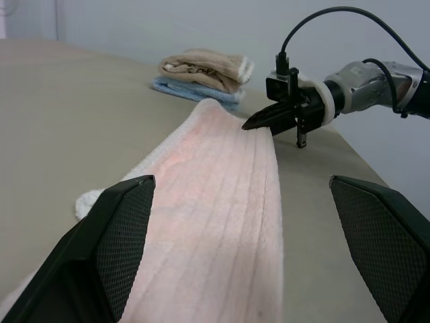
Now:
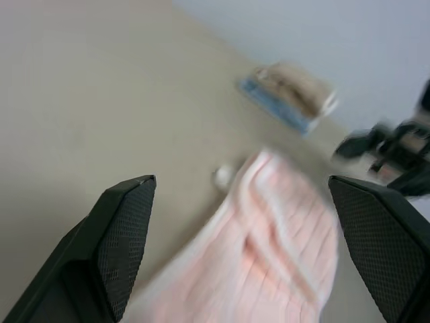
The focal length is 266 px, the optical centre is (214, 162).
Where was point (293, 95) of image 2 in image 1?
[207, 72]
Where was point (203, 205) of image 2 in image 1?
hidden
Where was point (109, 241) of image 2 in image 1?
on the gripper
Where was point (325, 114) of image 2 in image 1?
[244, 80]
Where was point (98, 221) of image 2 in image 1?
on the gripper
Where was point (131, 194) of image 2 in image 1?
on the gripper
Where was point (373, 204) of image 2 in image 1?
on the gripper
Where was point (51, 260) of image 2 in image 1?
on the gripper
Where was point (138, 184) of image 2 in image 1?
on the gripper
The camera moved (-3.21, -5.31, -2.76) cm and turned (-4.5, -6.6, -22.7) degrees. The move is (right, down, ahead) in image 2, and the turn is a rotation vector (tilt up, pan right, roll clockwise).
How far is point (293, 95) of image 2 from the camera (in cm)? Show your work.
Match in image 1: (207, 72)
Lens distortion: small
With the camera's turn undone = (207, 72) rotated by (4.5, 6.6, 22.7) degrees = (278, 58)
Disparity in y = 58 − 95 = -37 px
Pixels from centre = 58 − 162 = -104 px
Depth = (focal length × move down − pixels from centre × move ahead) ÷ disparity = (266 × (-5.31) − (-104) × (-2.76)) ÷ (-37) = (-1412.46 − 287.04) ÷ (-37) = -1699.5 ÷ (-37) = 45.9 cm
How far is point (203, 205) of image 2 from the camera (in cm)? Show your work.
Match in image 1: hidden, so can't triangulate
Estimated depth ≈ 22.9 cm
